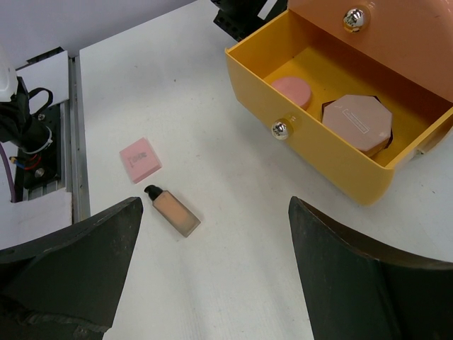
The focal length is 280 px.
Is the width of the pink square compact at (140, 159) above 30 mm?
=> Yes
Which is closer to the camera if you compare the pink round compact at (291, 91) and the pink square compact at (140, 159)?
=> I'd say the pink round compact.
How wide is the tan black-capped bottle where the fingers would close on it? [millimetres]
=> About 31 mm across.
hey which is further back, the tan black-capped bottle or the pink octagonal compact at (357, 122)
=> The tan black-capped bottle is the farther one.
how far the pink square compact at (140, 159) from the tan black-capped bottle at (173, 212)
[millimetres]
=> I'd say 142 mm.
